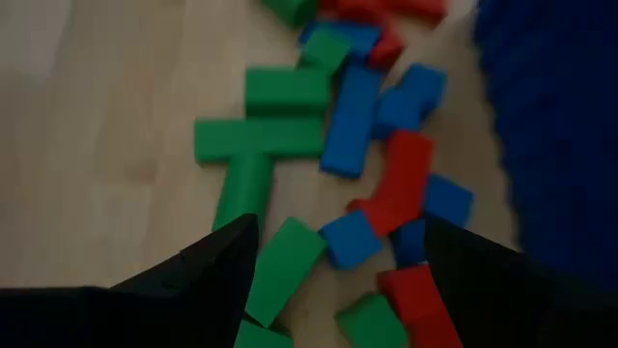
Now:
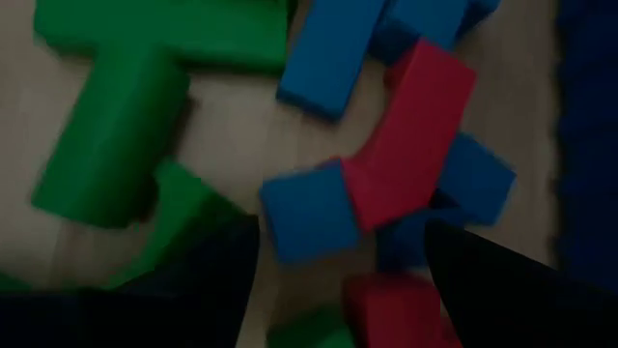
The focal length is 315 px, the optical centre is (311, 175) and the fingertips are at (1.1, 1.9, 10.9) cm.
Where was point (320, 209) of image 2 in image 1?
[356, 231]
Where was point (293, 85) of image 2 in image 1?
[329, 162]
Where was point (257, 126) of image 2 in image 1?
[311, 187]
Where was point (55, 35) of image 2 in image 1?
[204, 155]
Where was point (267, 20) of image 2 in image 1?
[310, 128]
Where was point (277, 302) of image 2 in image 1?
[338, 296]
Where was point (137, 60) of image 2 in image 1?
[251, 161]
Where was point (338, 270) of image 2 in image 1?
[373, 270]
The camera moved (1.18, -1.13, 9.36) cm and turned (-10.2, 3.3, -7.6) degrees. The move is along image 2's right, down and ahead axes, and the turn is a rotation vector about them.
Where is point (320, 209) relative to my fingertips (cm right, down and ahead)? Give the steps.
In image 1: (356, 231)
Lens distortion: small
Without the rotation = (356, 231) rotated by (10.2, -3.3, 7.6) degrees = (333, 178)
Shift in y = 178 - 209 = -31 px
Pixels from centre = 178 - 175 = 3 px
Depth = (focal length * move down - pixels from centre * move ahead) / shift = (315 * (-1.13) - 3 * 9.36) / (-31) = (-355.95 - 28.08) / (-31) = -384.03 / (-31) = 12.4 cm
Right of the camera = (x - centre x) * depth / focal length = (320 - 311) * 12.4 / 315 = 0.4 cm
Down from the camera = (y - centre y) * depth / focal length = (209 - 175) * 12.4 / 315 = 1.3 cm
Offset = (right, down, depth) - fingertips = (0.4, 1.3, 12.4) - (1.1, 1.9, 10.9) = (-0.7, -0.6, 1.5) cm
Between the fingers? no
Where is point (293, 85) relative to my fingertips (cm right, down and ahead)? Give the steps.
In image 1: (329, 162)
Lens distortion: small
Without the rotation = (329, 162) rotated by (10.2, -3.3, 7.6) degrees = (316, 106)
Shift in x = 316 - 293 = 23 px
Pixels from centre = 316 - 311 = 5 px
Depth = (focal length * move right - pixels from centre * move ahead) / shift = (315 * 1.18 - 5 * 9.36) / 23 = (371.7 - 46.8) / 23 = 324.9 / 23 = 14.1 cm
Right of the camera = (x - centre x) * depth / focal length = (293 - 311) * 14.1 / 315 = -0.8 cm
Down from the camera = (y - centre y) * depth / focal length = (85 - 175) * 14.1 / 315 = -4.0 cm
Offset = (right, down, depth) - fingertips = (-0.8, -4.0, 14.1) - (1.1, 1.9, 10.9) = (-1.9, -5.9, 3.2) cm
Between the fingers? no
